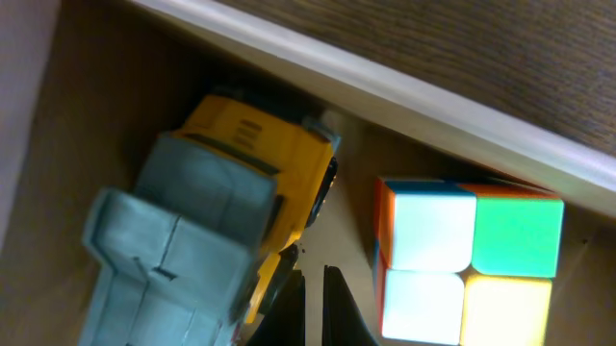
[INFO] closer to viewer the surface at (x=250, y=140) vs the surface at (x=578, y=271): surface at (x=250, y=140)
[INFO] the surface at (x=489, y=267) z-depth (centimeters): 9.6
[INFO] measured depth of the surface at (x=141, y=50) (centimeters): 8.7
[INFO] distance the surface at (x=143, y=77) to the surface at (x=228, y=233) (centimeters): 5.3
